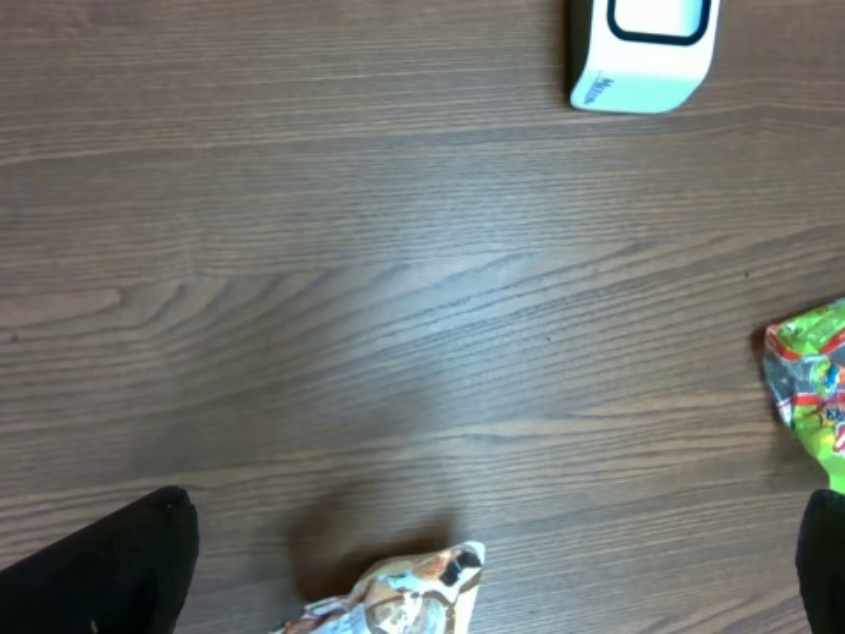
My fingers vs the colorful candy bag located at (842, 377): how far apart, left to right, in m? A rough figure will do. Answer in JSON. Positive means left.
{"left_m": -0.28}
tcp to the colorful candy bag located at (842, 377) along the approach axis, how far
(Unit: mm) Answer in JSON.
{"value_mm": 310}
